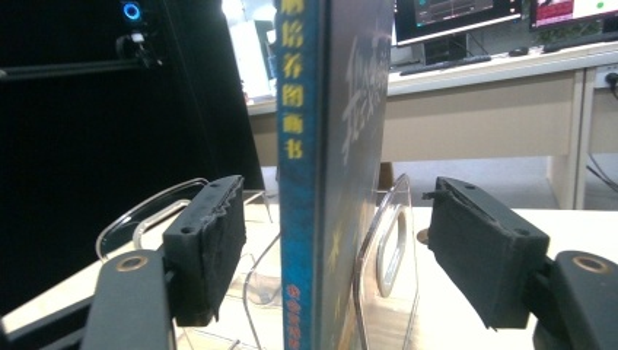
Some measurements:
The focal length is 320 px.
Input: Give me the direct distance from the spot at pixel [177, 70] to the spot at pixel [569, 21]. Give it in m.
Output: 1.83 m
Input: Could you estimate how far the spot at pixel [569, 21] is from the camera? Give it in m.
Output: 1.41 m
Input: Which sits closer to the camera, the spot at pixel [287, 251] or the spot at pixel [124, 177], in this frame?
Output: The spot at pixel [287, 251]
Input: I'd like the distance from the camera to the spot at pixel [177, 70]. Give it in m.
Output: 1.54 m
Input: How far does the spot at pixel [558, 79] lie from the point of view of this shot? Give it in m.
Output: 1.23 m
